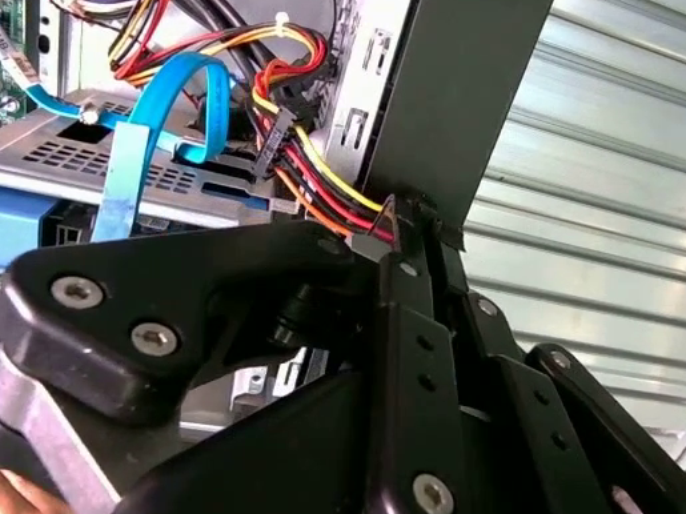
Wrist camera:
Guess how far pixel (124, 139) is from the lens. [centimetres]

13.4 centimetres

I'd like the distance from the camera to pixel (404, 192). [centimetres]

16.6 centimetres

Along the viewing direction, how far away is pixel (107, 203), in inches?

5.2 inches

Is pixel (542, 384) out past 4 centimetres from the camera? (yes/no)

yes

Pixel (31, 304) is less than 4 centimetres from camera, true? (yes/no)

no

